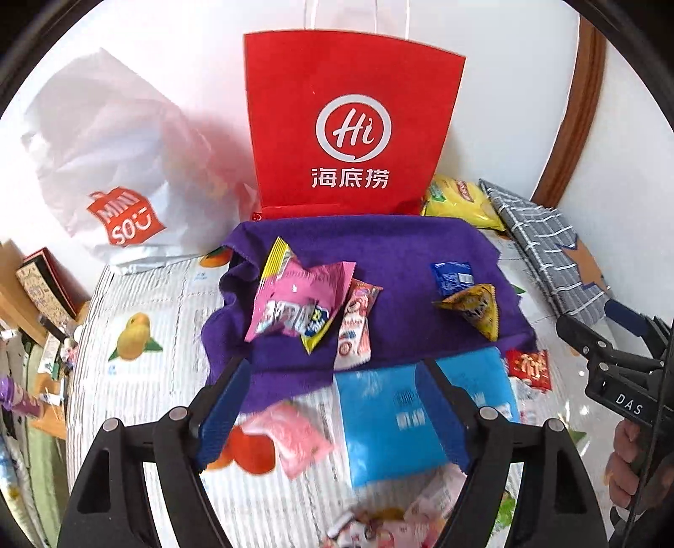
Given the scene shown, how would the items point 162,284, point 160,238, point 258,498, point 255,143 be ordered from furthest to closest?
point 162,284
point 160,238
point 255,143
point 258,498

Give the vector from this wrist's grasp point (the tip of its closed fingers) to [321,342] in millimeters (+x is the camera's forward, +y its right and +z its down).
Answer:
(123, -12, 14)

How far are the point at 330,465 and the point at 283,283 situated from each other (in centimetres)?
16.5

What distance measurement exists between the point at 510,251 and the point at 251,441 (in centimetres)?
46.8

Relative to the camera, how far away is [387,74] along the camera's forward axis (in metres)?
0.187

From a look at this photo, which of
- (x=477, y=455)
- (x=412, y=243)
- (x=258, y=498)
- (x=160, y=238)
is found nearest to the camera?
(x=477, y=455)

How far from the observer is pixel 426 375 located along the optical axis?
0.098 metres

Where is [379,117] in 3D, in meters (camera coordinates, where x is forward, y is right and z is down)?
(0.230, 0.050, -0.189)

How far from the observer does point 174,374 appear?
0.223 meters

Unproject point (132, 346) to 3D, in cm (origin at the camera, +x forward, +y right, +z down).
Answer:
(23.5, -23.8, 6.3)

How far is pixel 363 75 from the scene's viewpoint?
0.188 meters

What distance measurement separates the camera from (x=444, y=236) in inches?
13.69

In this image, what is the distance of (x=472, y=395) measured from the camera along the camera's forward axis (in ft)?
0.557

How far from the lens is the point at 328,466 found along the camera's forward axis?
0.187 meters

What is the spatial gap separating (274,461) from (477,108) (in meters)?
0.594

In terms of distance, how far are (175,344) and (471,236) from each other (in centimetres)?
41.1

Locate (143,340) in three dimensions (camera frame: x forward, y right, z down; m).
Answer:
(0.241, -0.221, 0.055)

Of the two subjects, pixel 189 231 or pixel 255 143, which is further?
pixel 189 231

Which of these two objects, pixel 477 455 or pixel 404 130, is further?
pixel 404 130

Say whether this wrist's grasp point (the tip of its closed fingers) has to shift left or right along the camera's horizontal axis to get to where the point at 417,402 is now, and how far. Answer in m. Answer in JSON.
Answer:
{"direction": "right", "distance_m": 0.061}

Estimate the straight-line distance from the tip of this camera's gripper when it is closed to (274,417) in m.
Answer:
0.103

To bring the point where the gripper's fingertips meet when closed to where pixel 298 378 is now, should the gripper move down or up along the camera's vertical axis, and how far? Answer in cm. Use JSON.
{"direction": "down", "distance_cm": 3.4}

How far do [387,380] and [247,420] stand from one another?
12.1 centimetres

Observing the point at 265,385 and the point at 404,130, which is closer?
the point at 265,385

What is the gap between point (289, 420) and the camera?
0.621ft

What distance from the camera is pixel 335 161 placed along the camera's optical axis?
0.892 feet

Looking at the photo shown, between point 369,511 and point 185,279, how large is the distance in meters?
0.331
